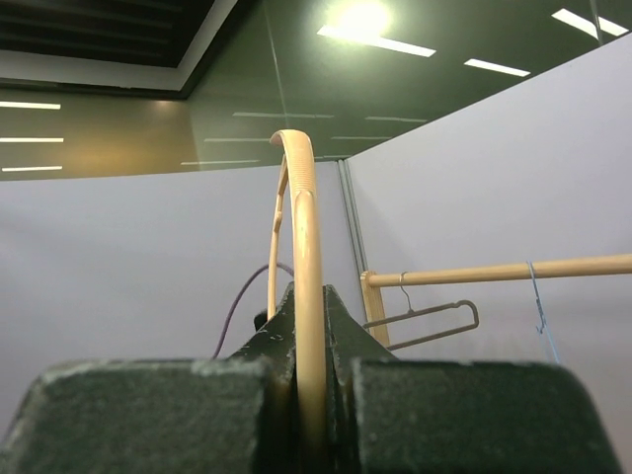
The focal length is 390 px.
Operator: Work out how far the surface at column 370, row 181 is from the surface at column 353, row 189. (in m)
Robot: 0.09 m.
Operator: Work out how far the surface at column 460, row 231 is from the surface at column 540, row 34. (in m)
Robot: 0.70 m.
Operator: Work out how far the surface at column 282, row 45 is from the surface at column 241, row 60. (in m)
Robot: 0.38 m.
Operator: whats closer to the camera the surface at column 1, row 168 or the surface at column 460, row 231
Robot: The surface at column 460, row 231.
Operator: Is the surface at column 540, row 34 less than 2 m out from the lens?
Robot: Yes.
